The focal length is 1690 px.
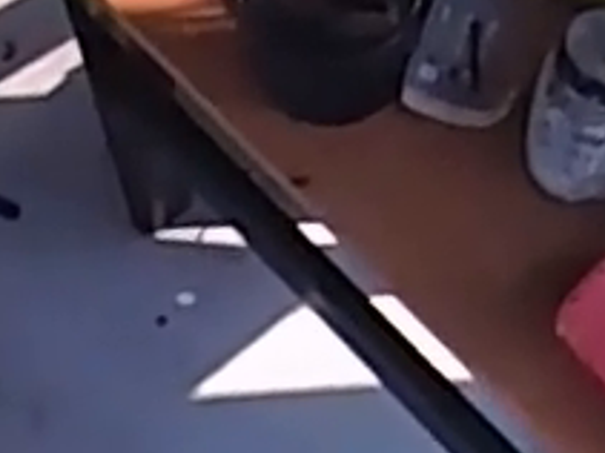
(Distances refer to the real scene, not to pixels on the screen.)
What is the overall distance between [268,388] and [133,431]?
11.8 cm

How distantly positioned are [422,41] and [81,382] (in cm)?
60.7

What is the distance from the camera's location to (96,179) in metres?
1.539

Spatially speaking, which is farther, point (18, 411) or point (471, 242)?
point (18, 411)

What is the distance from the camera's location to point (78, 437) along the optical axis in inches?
56.50

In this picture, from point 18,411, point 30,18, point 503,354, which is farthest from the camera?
point 30,18

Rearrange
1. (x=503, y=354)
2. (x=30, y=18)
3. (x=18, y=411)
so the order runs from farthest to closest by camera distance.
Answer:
1. (x=30, y=18)
2. (x=18, y=411)
3. (x=503, y=354)

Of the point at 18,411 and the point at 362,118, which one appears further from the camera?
the point at 18,411

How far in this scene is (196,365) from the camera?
1.464 m

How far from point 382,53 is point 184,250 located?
624mm

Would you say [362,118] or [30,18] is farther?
[30,18]

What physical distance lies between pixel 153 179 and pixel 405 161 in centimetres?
61.9

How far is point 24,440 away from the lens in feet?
4.669

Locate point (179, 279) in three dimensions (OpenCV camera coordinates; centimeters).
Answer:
(-10.8, 4.7, 150.3)

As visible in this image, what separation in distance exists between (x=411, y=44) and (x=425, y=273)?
0.126 m

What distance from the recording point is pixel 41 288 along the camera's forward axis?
58.49 inches

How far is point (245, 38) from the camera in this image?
3.153 feet

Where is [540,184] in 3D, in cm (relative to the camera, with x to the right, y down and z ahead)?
(12.7, -2.2, 89.3)

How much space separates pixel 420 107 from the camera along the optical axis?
93.5cm

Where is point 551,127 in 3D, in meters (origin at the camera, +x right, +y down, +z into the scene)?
(0.127, -0.051, 0.856)

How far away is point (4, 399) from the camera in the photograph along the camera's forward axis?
1435 mm

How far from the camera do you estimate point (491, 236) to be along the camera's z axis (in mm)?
908

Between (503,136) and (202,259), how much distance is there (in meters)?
0.637
